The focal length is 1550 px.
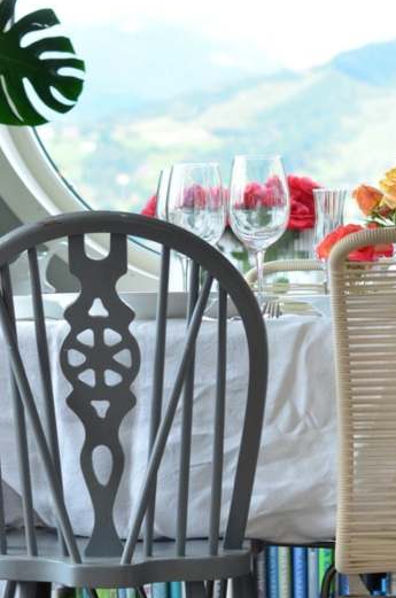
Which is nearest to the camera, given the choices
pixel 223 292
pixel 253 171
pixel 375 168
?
pixel 223 292

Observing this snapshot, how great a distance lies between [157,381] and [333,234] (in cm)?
51

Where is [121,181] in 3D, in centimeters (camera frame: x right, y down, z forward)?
(-19, -30, 393)

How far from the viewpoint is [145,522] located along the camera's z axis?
189cm

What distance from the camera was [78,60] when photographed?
361 cm

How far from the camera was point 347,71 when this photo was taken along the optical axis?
3927 mm

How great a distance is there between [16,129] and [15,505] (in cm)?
192

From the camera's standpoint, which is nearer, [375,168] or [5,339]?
[5,339]

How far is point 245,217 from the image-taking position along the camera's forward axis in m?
2.18

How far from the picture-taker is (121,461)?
5.93 ft

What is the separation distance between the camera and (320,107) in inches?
154

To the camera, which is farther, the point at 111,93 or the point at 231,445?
the point at 111,93

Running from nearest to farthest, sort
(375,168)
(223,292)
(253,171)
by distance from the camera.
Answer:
(223,292) → (253,171) → (375,168)

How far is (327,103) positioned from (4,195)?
852 millimetres

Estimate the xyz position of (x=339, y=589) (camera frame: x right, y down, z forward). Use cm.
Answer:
(30, 63, 337)

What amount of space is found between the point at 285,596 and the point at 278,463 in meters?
1.40

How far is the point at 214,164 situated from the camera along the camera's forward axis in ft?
7.10

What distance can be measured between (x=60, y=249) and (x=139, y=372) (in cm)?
193

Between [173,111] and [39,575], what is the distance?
7.39 ft

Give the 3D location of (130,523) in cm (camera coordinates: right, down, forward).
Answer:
(-8, 27, 191)

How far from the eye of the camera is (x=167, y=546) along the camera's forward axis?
1940 mm

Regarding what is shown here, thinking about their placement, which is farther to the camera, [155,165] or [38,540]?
[155,165]

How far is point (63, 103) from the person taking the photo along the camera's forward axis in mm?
3645
